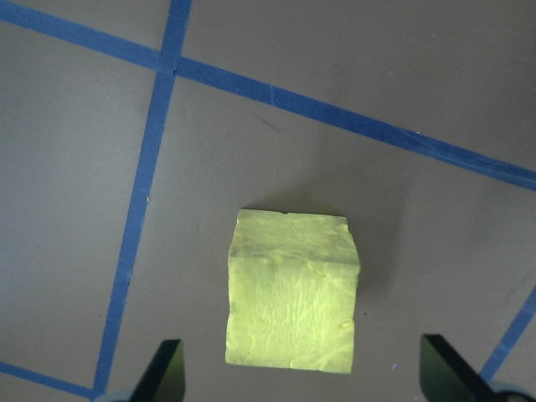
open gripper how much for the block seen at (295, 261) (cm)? Best guess: 5.6 centimetres.
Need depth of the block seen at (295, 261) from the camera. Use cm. Around 16.9 centimetres.
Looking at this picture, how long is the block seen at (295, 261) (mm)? Maybe 79 millimetres.
